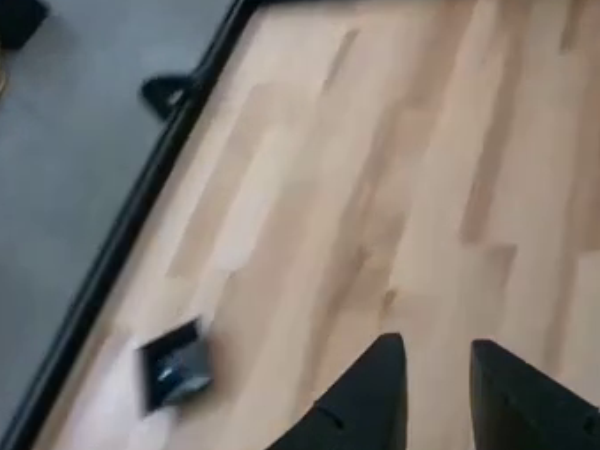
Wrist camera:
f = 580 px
pixel x=107, y=291 to pixel x=356, y=46 dist (inches): 13.1
estimated depth of pixel x=420, y=355 (inches): 15.0
farther target (pixel x=523, y=195, pixel x=356, y=46): pixel x=356, y=46
pixel x=547, y=257 z-depth (inches): 14.7
pixel x=23, y=100 range from camera (inches): 110.3
